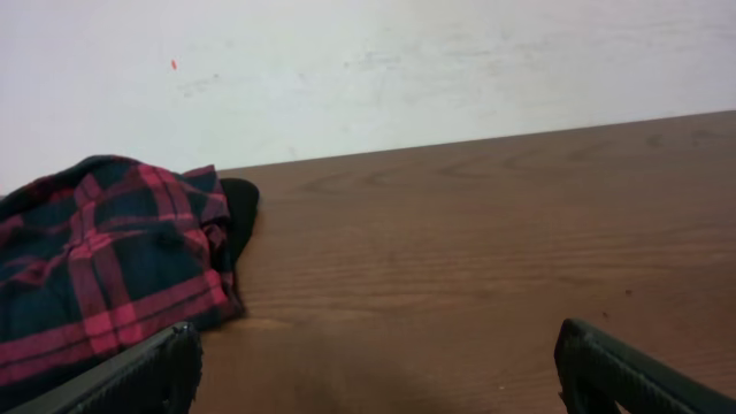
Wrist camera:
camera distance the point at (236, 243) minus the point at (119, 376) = 34.0 centimeters
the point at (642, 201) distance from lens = 43.7 centimeters
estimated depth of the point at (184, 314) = 27.6 centimeters
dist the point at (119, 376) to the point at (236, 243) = 35.5 centimeters
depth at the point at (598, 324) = 29.4 centimeters
